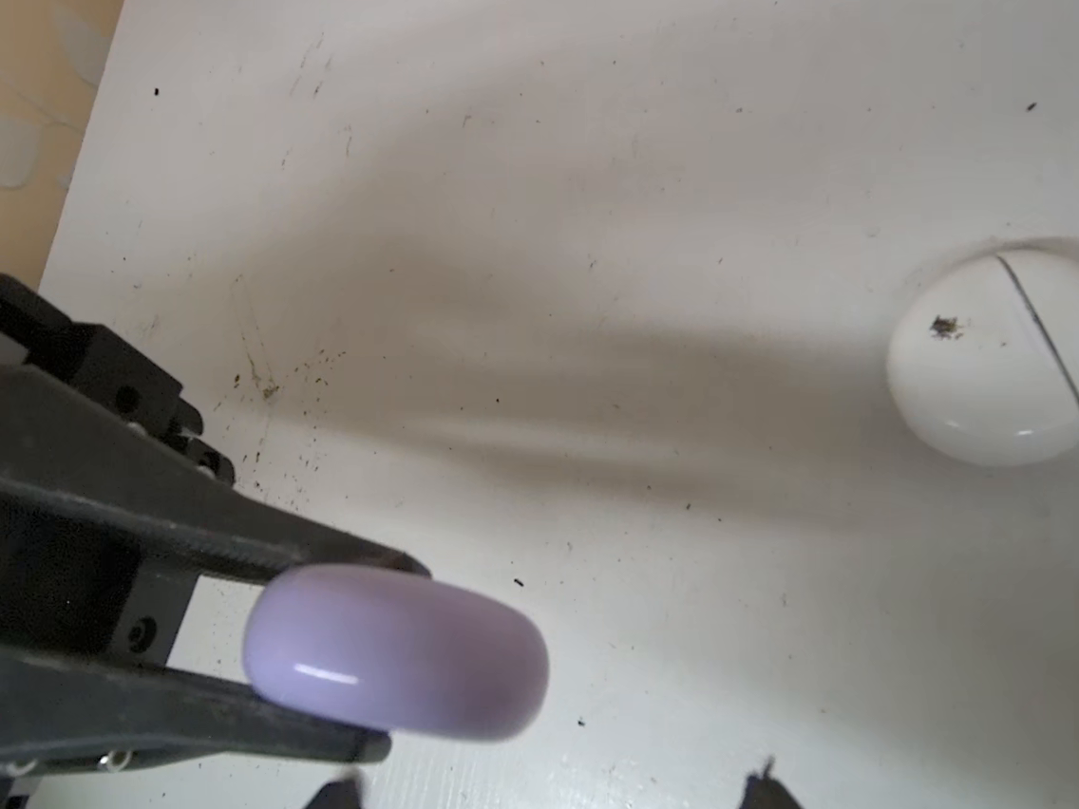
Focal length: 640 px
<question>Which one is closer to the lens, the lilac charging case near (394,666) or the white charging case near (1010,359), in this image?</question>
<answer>The lilac charging case.</answer>
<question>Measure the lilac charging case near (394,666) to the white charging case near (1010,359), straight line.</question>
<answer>About 150 millimetres.</answer>
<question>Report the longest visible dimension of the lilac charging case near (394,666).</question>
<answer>About 48 millimetres.</answer>
